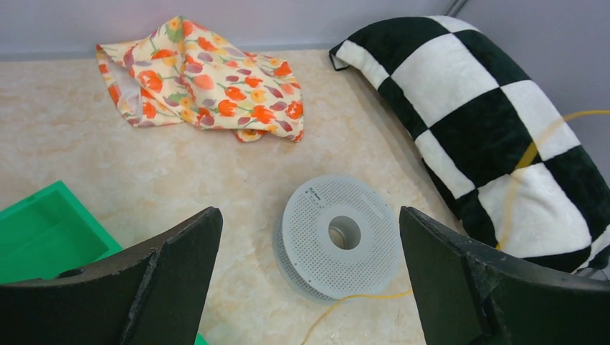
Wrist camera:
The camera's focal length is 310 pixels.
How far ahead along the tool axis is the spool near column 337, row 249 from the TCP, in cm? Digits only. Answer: 13.0
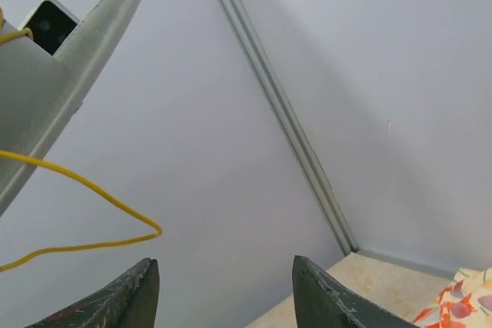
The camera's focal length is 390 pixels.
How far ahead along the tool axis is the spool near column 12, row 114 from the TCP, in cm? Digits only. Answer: 5.0
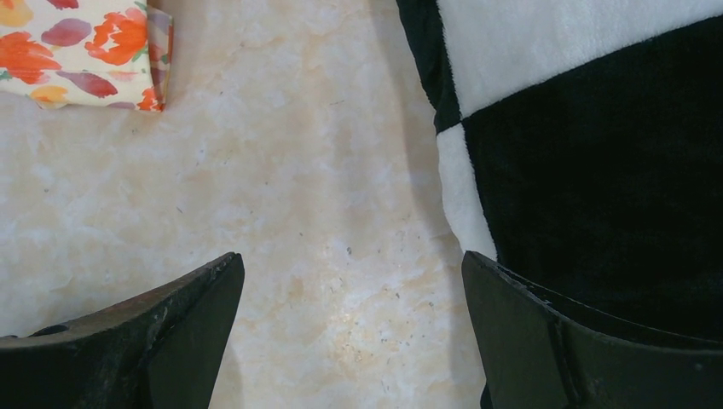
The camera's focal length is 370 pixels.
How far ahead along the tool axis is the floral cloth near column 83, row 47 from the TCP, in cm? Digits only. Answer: 19.5
